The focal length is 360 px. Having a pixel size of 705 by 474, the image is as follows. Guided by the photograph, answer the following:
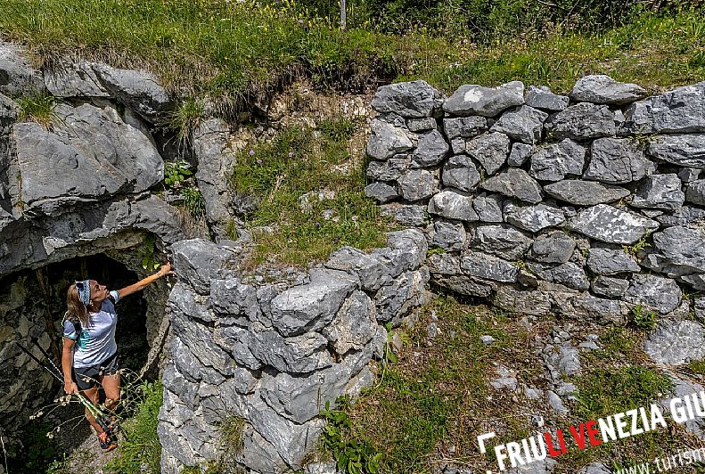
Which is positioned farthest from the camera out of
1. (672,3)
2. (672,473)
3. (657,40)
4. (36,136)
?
(672,3)

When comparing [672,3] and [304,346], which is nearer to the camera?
[304,346]

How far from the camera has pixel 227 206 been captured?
509 cm

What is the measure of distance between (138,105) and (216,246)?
2319 millimetres

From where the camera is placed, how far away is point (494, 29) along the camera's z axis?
610 cm

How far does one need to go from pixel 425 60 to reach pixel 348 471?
5.37 metres

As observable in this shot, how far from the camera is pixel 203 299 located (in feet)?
13.5

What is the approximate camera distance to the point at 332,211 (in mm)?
4801

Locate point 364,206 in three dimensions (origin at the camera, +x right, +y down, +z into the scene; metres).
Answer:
(0.13, -0.42, 4.91)

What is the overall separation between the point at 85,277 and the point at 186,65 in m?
4.08

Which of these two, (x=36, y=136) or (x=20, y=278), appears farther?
(x=20, y=278)

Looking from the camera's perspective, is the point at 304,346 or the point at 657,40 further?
the point at 657,40

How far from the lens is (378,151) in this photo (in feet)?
15.5

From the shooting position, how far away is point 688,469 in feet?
10.4

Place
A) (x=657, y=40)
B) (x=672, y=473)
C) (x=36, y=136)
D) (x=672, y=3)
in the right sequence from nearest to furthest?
(x=672, y=473) < (x=36, y=136) < (x=657, y=40) < (x=672, y=3)

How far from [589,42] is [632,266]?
3.07 meters

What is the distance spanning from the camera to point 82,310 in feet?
14.1

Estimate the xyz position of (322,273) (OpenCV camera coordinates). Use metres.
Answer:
(-0.35, 0.40, 3.78)

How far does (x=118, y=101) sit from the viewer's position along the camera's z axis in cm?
467

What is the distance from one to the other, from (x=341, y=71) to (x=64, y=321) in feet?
16.9

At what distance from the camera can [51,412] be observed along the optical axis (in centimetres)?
550

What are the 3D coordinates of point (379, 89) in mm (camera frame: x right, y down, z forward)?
(326, -1982, 4878)

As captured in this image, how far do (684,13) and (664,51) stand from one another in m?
1.41
